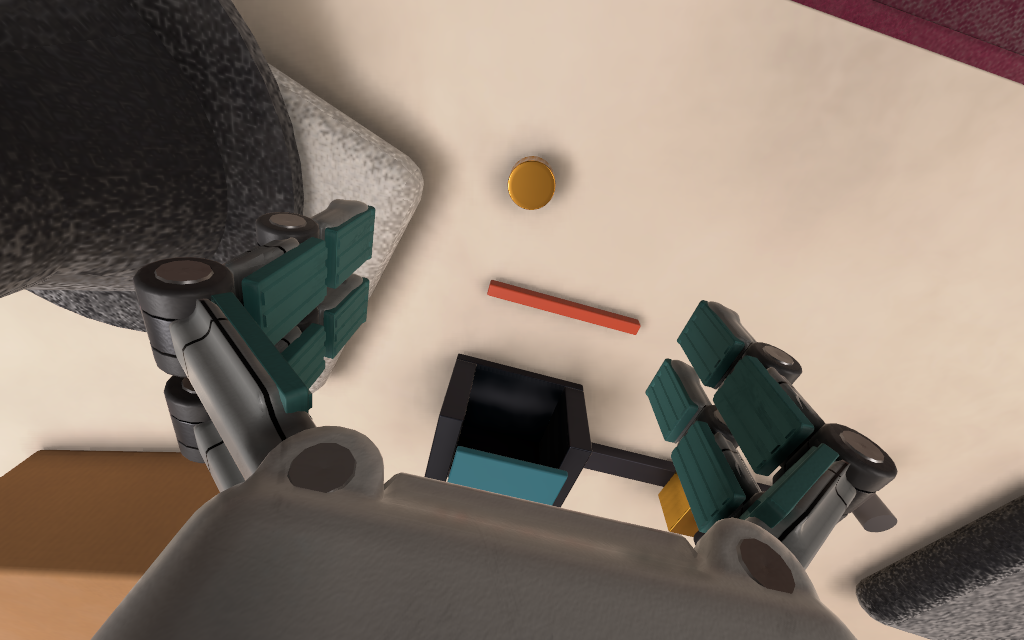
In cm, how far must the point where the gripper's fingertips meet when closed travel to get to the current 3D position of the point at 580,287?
27.4

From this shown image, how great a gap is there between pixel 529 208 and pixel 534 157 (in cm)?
4.5

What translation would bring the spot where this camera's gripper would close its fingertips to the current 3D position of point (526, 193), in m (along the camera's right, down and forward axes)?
(0.007, -0.108, 0.191)

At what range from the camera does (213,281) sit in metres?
0.07

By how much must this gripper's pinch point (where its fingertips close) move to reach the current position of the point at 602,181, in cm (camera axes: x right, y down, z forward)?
(7.8, -12.4, 20.7)

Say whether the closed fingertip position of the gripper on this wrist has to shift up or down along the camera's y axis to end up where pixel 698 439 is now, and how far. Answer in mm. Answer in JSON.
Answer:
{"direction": "down", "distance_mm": 42}

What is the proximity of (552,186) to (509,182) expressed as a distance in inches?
1.49

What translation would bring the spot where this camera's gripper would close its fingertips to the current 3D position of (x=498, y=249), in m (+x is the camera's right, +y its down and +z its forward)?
(-0.019, -0.069, 0.247)

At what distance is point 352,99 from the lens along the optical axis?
0.33 metres

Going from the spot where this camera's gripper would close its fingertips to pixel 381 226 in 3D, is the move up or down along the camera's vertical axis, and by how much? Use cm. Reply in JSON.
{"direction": "up", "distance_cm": 7.8}

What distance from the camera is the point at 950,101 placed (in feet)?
1.01

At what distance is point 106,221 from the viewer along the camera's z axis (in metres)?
0.25

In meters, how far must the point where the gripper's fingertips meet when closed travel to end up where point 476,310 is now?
0.29

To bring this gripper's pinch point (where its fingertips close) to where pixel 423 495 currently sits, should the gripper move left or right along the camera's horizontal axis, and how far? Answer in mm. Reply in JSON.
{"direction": "left", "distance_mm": 18}

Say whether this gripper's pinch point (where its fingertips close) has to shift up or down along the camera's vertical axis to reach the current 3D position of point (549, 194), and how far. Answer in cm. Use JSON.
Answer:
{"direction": "up", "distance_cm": 10.7}

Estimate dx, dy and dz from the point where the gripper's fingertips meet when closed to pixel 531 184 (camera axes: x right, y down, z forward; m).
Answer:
(0.012, -0.114, 0.187)

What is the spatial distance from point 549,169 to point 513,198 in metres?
0.04

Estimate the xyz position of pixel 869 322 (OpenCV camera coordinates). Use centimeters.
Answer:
(38.3, 0.3, 41.2)

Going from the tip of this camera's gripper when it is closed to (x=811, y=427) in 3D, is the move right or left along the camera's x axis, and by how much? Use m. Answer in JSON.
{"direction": "right", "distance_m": 0.065}

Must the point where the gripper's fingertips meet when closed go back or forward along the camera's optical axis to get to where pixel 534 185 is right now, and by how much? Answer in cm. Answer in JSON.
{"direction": "forward", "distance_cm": 18.7}
